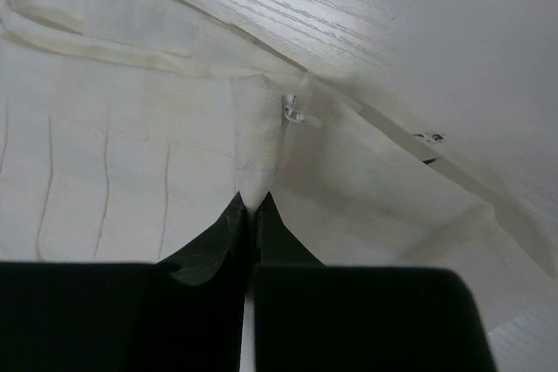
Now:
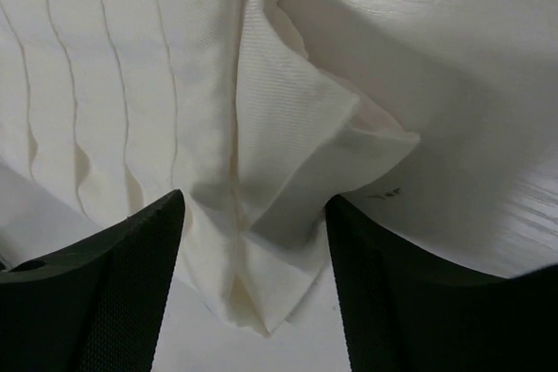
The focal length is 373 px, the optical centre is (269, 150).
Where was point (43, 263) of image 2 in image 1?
on the gripper
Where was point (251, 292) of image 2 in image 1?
hidden
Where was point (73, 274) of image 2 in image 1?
on the gripper
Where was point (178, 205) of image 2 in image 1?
on the gripper
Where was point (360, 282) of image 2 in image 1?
on the gripper
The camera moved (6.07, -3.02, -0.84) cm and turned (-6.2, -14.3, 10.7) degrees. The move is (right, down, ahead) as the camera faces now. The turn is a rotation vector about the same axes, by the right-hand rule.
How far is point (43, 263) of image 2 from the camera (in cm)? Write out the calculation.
In image 1: it moves with the camera, so can't triangulate
Estimated depth ≈ 7.8 cm
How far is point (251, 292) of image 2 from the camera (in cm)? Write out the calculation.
In image 1: hidden, so can't triangulate
Estimated depth ≈ 17.4 cm
